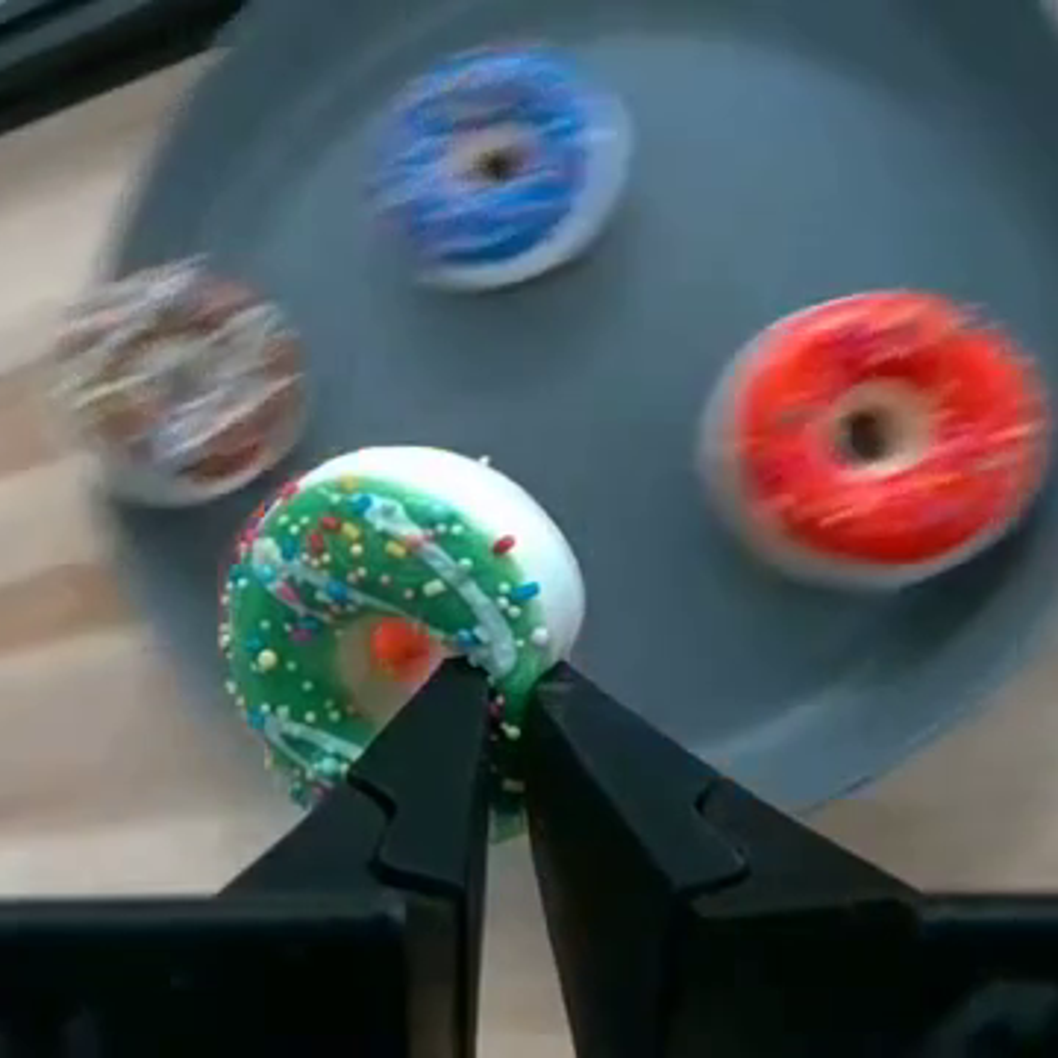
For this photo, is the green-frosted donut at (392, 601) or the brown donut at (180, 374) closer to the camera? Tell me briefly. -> The green-frosted donut sits closer.
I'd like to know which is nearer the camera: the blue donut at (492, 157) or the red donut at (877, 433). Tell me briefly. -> Should be the red donut.
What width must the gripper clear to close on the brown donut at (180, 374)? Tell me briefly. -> Looks like 5.0 cm.
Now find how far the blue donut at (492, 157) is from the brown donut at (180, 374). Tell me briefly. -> About 7.7 cm.
